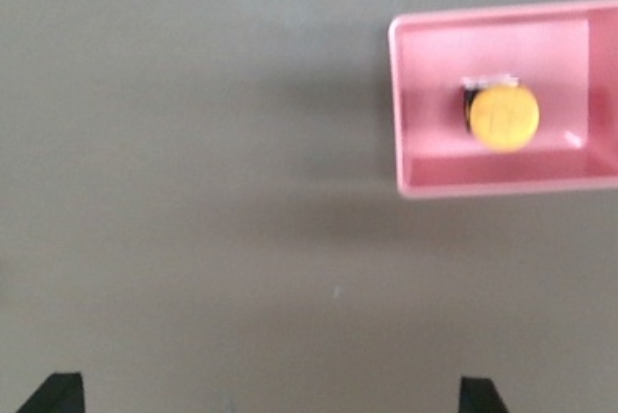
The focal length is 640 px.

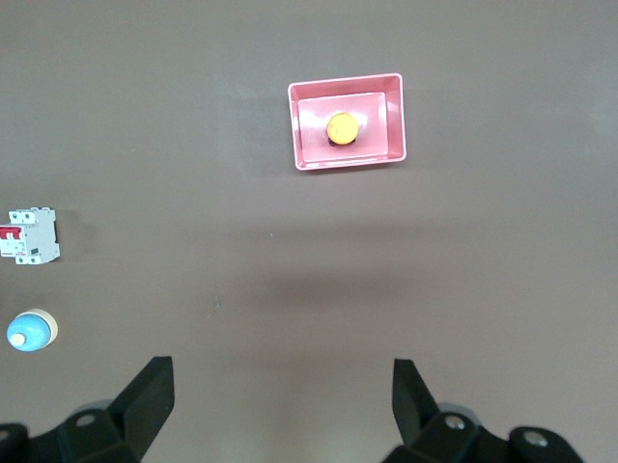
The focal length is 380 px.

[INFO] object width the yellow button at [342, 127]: 1.5 inches
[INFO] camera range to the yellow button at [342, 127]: 18.2 inches
